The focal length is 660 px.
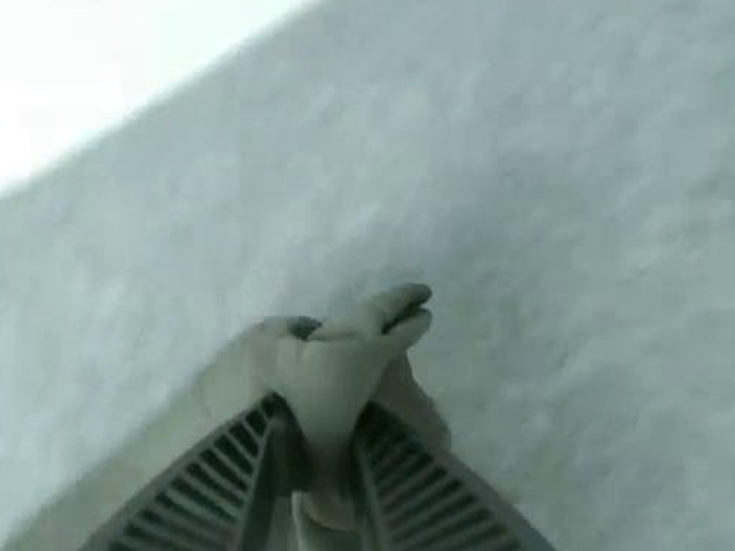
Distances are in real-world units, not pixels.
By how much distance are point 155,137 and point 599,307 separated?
245 mm

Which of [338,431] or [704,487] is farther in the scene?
[704,487]

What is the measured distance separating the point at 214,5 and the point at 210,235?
13.8cm

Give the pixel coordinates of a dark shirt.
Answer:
(340, 350)

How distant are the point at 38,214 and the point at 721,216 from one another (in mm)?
349

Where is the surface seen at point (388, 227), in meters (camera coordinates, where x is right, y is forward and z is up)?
(0.011, 0.338, 0.024)

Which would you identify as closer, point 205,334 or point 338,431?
point 338,431

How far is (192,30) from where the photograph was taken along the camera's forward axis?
0.38 metres

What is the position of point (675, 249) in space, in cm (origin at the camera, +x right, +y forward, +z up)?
(14.6, 32.4, 1.2)

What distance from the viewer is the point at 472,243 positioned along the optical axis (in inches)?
13.09

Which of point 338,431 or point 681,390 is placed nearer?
point 338,431

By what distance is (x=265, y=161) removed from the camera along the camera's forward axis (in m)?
0.35

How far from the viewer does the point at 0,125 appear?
38.9 cm

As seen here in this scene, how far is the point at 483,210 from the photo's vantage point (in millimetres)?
336

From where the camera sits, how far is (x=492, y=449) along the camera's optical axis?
0.31 metres

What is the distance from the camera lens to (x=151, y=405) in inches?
12.89

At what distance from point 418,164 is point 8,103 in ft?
0.80

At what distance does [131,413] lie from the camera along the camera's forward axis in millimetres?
328
